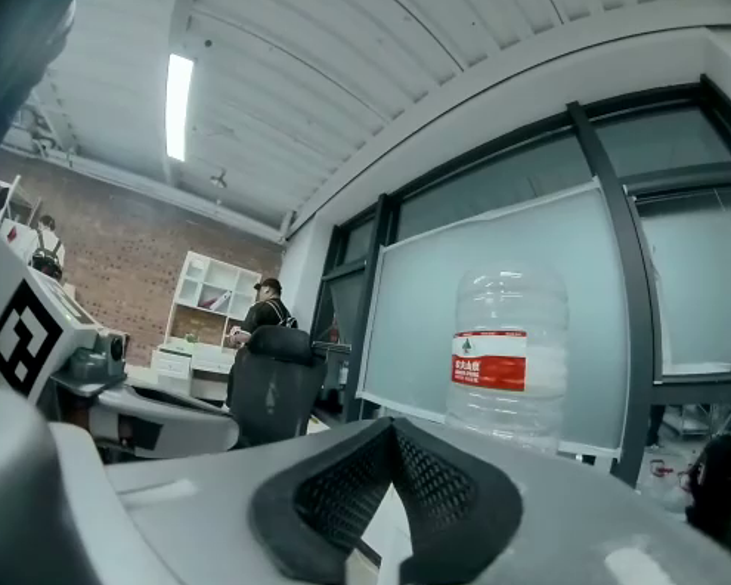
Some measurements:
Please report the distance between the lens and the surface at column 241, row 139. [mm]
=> 1884 millimetres.
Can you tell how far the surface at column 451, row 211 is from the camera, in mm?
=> 1500 millimetres.
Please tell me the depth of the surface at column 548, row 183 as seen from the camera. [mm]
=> 957 millimetres.
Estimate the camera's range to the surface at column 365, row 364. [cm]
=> 167.6 centimetres.
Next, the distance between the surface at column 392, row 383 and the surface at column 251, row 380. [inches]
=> 34.1 inches.
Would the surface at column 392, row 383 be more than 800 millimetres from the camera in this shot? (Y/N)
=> Y.
